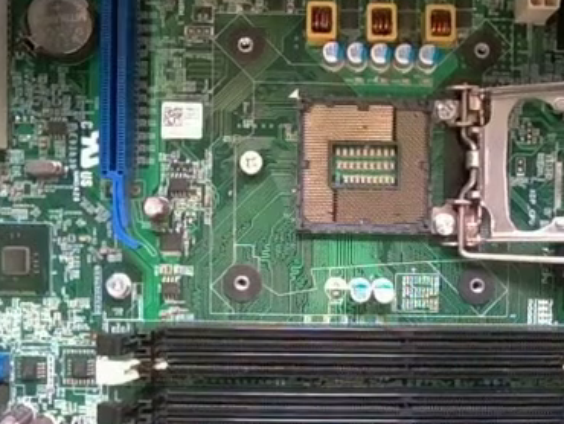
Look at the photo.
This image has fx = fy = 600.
Straight-line distance, the open socket seen at <362, 163> to the motherboard seen at <243, 237>? Around 0.044 m, point to point.
Need depth of the point at <401, 20> from the camera. The point at <401, 20> sits about 0.193 m away.
what depth is the motherboard seen at <243, 237> at Close to 0.194 m.
Distance of the open socket seen at <362, 163> from the lens? The depth is 0.191 m.
How far into the scene is the point at <529, 12>, counting from the camera? 0.183 m from the camera.
How far into the scene is the point at <101, 388>, counting from the camera? Depth: 0.195 m.
What's the range from the camera to the point at <221, 409>? Its depth is about 0.186 m.
What's the distance from my viewpoint to the point at <540, 167>? 0.189 m from the camera.
